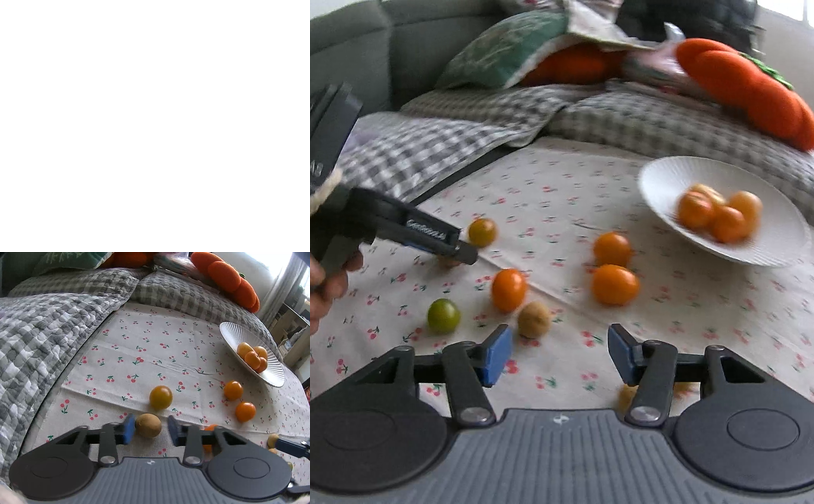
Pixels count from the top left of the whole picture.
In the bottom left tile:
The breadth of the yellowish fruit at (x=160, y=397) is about 1 in.
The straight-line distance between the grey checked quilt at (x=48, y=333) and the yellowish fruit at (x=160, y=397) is 7 in.
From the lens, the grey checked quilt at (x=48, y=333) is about 6 in away.
